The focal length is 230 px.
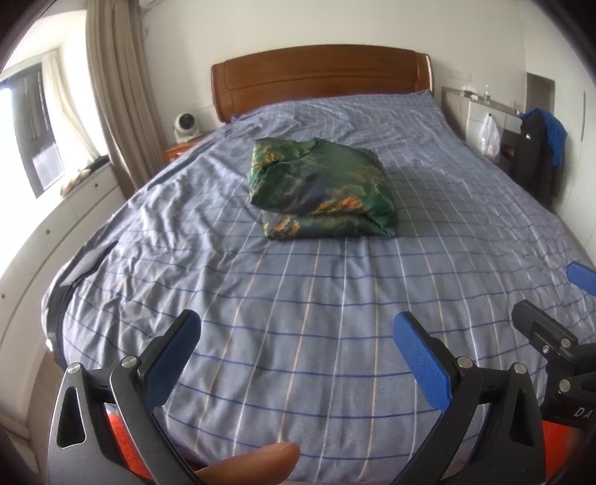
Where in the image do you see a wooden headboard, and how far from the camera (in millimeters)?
(320, 75), 1497 millimeters

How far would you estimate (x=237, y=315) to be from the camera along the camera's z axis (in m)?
0.300

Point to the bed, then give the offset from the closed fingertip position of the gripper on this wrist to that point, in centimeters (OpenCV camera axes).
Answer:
(298, 317), offset (0.3, 5.2, 15.3)

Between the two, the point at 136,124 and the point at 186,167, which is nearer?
the point at 186,167

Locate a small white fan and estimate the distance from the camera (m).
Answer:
(184, 125), 1.829 m

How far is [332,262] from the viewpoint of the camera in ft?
1.153

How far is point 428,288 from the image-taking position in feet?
0.926

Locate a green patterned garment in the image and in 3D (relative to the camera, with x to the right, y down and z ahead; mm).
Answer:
(320,187), at (39, -99, 359)

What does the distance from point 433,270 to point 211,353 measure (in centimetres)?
33.7

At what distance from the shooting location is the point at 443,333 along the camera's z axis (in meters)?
0.226

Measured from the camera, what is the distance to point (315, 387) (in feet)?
0.717

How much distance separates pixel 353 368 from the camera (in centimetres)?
22.6

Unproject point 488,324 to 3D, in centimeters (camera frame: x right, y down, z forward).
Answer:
(25.4, 9.9, 21.3)

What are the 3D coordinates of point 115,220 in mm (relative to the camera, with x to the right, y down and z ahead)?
(-653, -102, 639)

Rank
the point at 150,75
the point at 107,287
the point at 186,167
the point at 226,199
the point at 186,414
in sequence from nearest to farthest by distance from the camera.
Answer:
the point at 186,414 < the point at 107,287 < the point at 226,199 < the point at 186,167 < the point at 150,75

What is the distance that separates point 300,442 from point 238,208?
0.487m

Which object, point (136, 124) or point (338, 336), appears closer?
point (338, 336)

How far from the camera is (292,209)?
14.41 inches

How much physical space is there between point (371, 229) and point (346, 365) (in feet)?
0.783

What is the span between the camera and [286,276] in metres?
0.340

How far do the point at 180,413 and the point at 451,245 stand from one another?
18.88 inches
